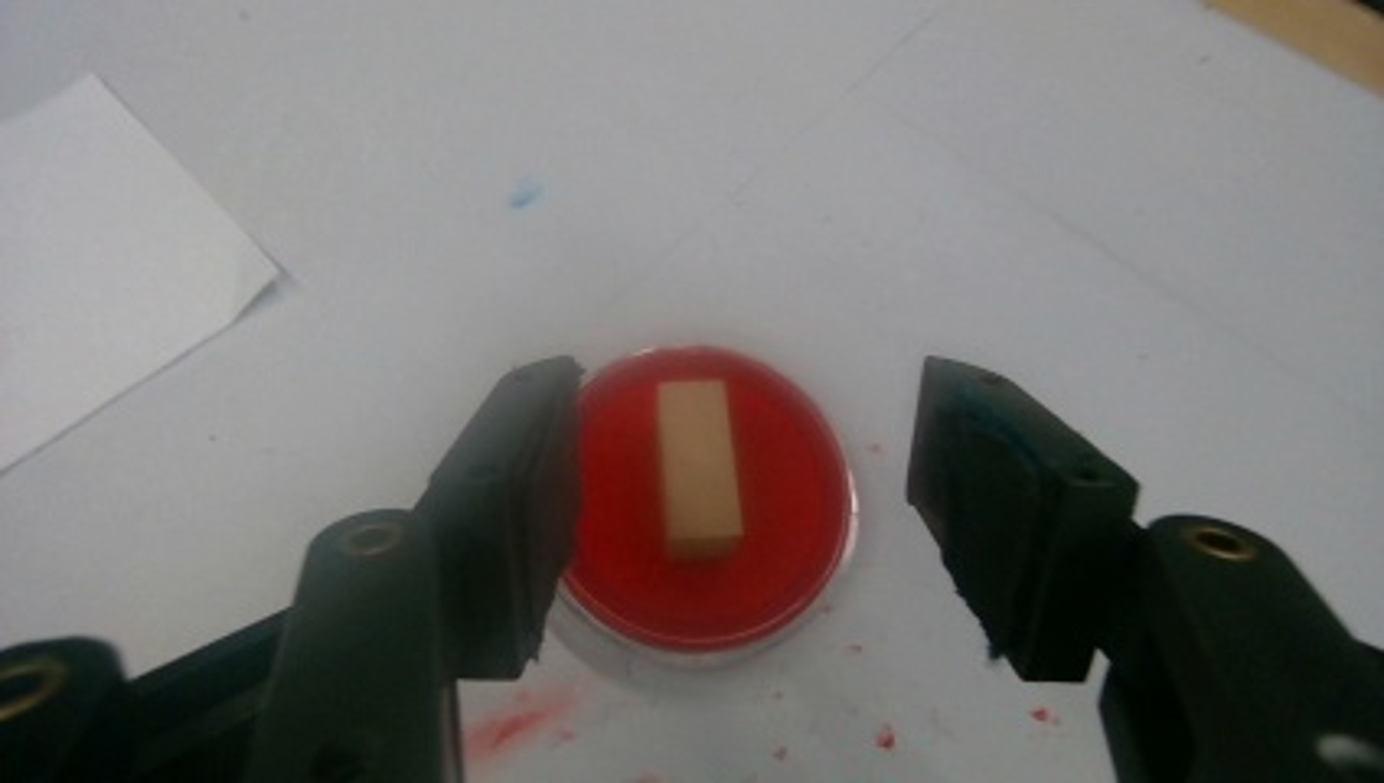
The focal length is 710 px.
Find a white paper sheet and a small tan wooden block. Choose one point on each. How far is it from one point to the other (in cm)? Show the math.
White paper sheet: at (135, 269), depth ≈ 19.8 cm
Small tan wooden block: at (703, 530), depth ≈ 14.3 cm
Offset in the image plane ≈ 17.1 cm
Depth offset = 19.8 - 14.3 = 5.5 cm
Distance = √(offset in the image plane² + depth offset²) = √(17.1² + 5.5²) = 18.0 cm
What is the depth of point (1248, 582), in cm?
6.3
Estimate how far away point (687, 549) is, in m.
0.151
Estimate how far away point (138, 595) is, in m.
0.163
